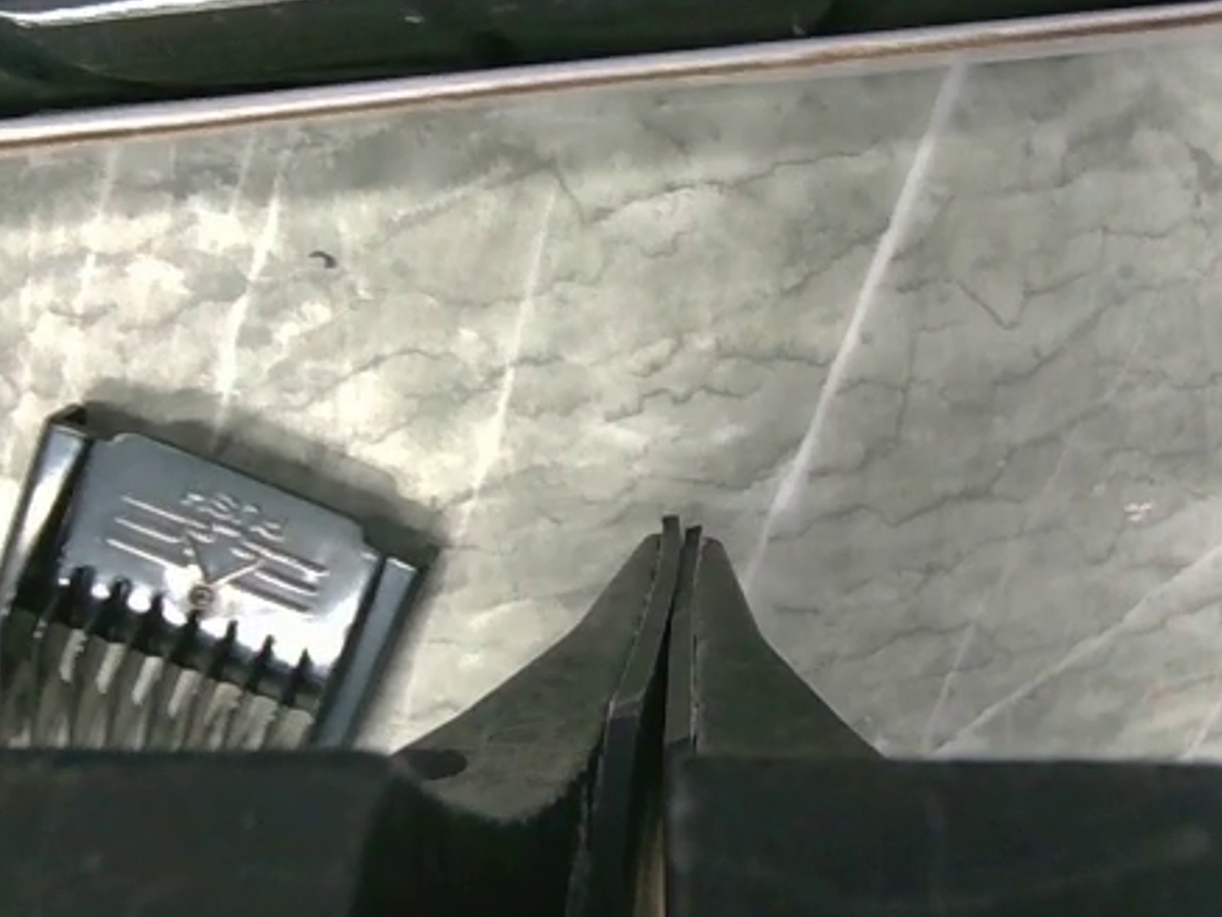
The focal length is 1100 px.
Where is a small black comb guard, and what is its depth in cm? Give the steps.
Position in the image: (185, 602)
Endpoints: (0, 560), (368, 694)
Size in pixels = √((368 − 0)² + (694 − 560)²) = 392 px
Real size ≈ 4.8 cm
Distance from the camera = focal length × real size ÷ size in pixels = 1100 × 4.8 ÷ 392 = 13.5 cm
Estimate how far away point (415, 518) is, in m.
0.147
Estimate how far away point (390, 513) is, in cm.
14.7
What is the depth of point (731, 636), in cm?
10.7
